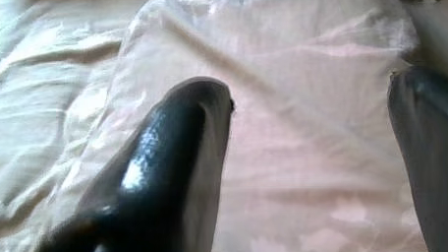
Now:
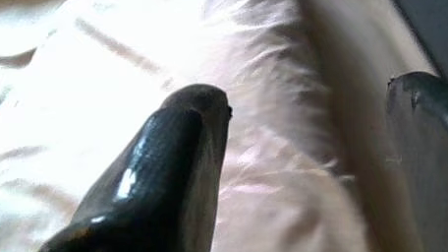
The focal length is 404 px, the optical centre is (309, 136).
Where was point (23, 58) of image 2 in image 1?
[93, 53]
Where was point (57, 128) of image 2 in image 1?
hidden
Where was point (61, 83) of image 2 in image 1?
[156, 96]
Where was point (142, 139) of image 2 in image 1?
on the gripper
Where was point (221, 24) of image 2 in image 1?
[338, 43]
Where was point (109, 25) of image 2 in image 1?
[204, 32]
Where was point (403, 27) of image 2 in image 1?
out of view
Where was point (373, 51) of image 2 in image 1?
out of view
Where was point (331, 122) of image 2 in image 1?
out of view
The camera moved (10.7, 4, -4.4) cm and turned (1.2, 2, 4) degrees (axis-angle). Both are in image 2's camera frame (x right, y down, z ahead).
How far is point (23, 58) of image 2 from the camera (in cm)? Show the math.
Match in image 1: (93, 53)
Lens distortion: small
Corrected for the turn = (93, 53) rotated by (-1.2, -2, -4) degrees = (70, 76)
Disparity in x = 70 - 23 = 47 px
Pixels from centre = 70 - 309 = -239 px
Depth = (focal length × move right - pixels from centre × move ahead) / disparity = (404 × 10.7 - (-239) × (-4.4)) / 47 = (4322.8 - 1051.6) / 47 = 3271.2 / 47 = 69.6 cm
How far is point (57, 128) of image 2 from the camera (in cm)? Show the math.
Match in image 1: hidden, so can't triangulate
Estimated depth ≈ 39.9 cm
